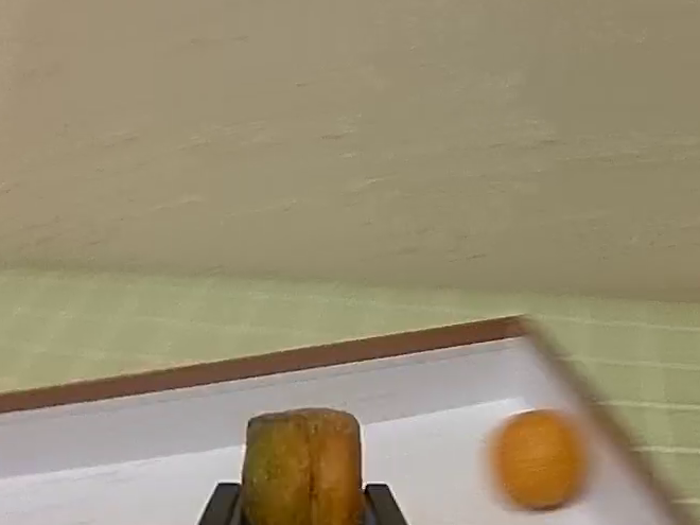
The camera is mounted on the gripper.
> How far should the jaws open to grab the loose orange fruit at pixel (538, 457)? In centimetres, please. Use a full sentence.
To fit around the loose orange fruit at pixel (538, 457), the fingers should spread 3.9 cm.
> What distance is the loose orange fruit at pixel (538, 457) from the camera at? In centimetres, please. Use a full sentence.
From where the picture was taken, the loose orange fruit at pixel (538, 457) is about 28.8 cm away.
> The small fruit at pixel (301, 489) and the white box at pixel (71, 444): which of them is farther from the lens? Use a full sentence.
Of the small fruit at pixel (301, 489) and the white box at pixel (71, 444), the one with the larger depth is the white box.
